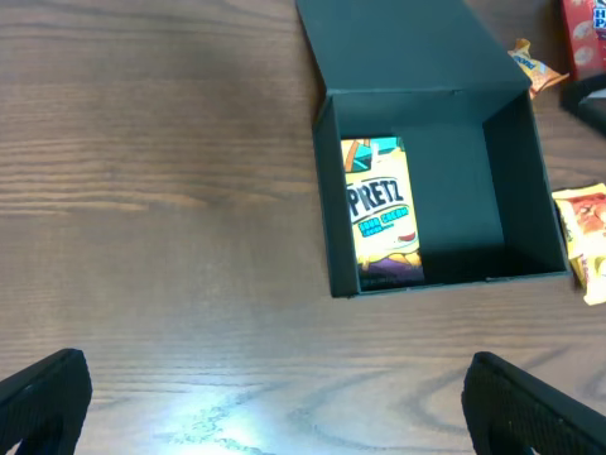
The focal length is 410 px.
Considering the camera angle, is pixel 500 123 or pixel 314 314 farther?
pixel 500 123

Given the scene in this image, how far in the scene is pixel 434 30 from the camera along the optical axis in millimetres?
451

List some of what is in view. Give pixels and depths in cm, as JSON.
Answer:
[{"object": "Pretz box", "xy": [381, 207], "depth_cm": 40.8}]

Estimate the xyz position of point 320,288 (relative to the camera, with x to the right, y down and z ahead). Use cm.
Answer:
(1.6, 6.2, 41.9)

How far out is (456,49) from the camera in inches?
16.98

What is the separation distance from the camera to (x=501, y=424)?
0.08m

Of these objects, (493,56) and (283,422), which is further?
(493,56)

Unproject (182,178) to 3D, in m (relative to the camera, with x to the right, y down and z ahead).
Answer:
(-0.126, -0.050, 0.417)

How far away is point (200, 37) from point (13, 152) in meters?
0.23

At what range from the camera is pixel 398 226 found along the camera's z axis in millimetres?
407

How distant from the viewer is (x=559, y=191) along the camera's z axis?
0.48 metres

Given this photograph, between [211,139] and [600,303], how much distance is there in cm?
45.7

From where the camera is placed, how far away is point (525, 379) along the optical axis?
0.08 m

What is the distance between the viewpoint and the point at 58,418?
0.08 metres

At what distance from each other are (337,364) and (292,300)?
7.7 centimetres

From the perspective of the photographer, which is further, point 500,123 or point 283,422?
point 500,123

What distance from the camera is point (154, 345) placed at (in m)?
0.38

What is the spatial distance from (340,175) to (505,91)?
18.3 cm
